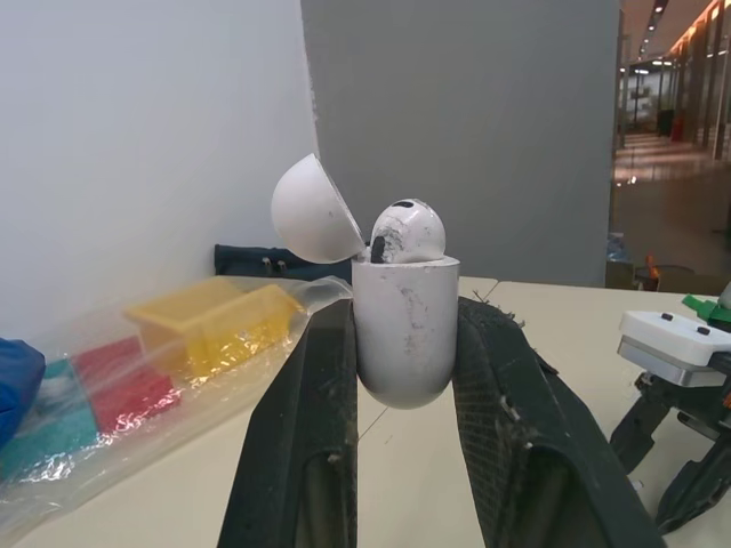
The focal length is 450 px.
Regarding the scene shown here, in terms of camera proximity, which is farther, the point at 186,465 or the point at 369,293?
the point at 186,465

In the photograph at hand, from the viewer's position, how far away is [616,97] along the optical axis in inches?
29.34

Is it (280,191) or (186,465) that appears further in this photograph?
(186,465)

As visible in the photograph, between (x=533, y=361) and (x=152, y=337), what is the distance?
0.527 meters

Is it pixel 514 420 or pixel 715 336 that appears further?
pixel 715 336

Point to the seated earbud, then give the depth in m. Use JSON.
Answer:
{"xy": [408, 231], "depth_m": 0.082}

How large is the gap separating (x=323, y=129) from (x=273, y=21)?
21.9 cm

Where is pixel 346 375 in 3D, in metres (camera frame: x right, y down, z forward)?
(-0.003, 0.016, 0.071)

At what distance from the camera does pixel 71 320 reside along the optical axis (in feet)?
1.728

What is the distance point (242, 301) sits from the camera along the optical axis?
54.6cm

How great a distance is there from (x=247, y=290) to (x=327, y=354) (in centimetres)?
54.4

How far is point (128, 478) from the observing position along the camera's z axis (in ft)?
1.146

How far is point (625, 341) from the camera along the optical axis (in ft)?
0.798

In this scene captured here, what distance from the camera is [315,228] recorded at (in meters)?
0.084

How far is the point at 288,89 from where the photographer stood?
2.793 ft

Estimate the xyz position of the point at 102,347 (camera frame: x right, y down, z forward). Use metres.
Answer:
(-0.311, 0.085, 0.522)

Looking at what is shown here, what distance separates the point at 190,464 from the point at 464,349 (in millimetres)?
351

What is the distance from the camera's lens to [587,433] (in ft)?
0.201
